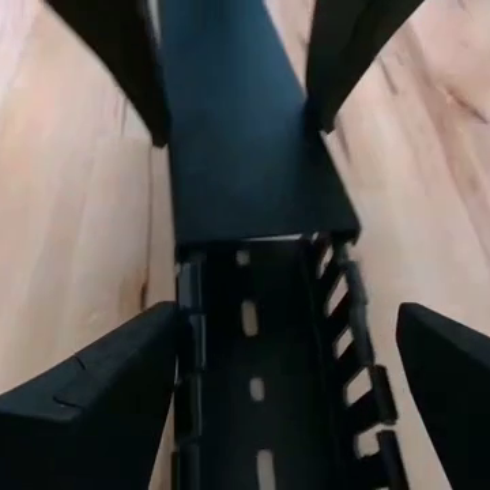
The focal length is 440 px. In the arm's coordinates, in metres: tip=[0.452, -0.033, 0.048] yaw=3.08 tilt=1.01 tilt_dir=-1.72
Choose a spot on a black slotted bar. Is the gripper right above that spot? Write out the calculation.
Black slotted bar: pixel (264, 368)
Going straight down, the gripper lands at: (274, 370)
Offset right in the picture ≈ -0.003 m
Offset up in the picture ≈ 0.001 m
Picture right, in the arm's axes = (cos(yaw), sin(yaw)) = (cos(3.08), sin(3.08)) = (-0.998, 0.062)
Picture up, in the arm's axes = (-sin(yaw), cos(yaw)) = (-0.062, -0.998)
Move = offset right * picture right + offset up * picture up = -0.003 * (-0.998, 0.062) + 0.001 * (-0.062, -0.998) = (0.003, -0.001) m
Goal = tip + move = (0.452, -0.033) + (0.003, -0.001) = (0.455, -0.034) m
Length of the move = sqrt(0.003^2 + (-0.001)^2) = 0.003 m
Lined up (within 0.02 m)? 0.003 < 0.02, so yes
